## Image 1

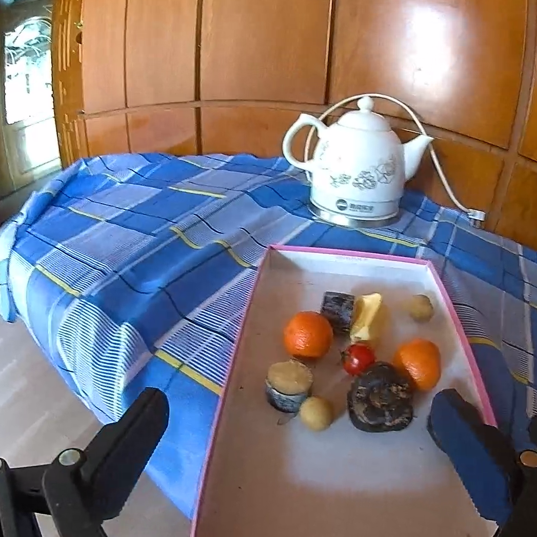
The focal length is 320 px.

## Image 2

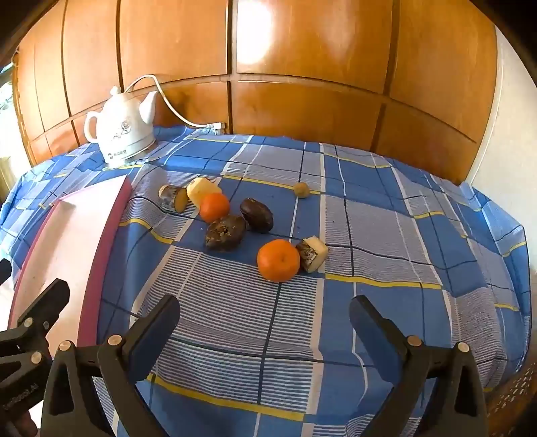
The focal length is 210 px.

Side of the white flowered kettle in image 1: right.
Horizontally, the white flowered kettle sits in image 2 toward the left.
